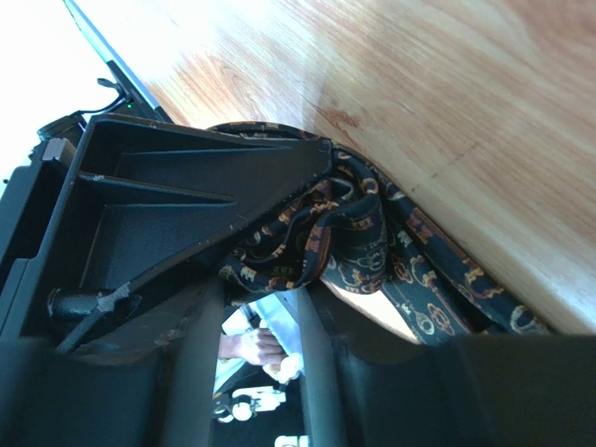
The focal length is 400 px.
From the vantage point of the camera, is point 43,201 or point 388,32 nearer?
point 388,32

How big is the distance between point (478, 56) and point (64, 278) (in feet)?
0.365

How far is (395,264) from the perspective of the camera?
133 mm

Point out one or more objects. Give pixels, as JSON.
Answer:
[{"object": "folded tie", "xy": [352, 232]}]

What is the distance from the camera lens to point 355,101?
113mm

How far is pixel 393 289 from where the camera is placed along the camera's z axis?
0.143 meters

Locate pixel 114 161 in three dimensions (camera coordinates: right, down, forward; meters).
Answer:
(-0.063, -0.021, 0.131)

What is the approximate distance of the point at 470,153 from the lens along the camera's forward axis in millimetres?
89

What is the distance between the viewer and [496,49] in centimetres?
7.0

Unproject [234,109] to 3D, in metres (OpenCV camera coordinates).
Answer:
(-0.034, -0.061, 0.211)

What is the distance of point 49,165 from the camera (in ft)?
0.403

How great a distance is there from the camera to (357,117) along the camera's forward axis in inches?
4.60

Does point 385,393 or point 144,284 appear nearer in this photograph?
point 385,393

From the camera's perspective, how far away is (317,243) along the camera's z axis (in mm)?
116

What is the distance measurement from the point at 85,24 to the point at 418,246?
653mm

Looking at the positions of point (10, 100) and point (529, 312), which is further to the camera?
point (10, 100)

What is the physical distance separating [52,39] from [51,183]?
0.723 metres

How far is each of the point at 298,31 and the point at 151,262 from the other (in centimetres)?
8.0
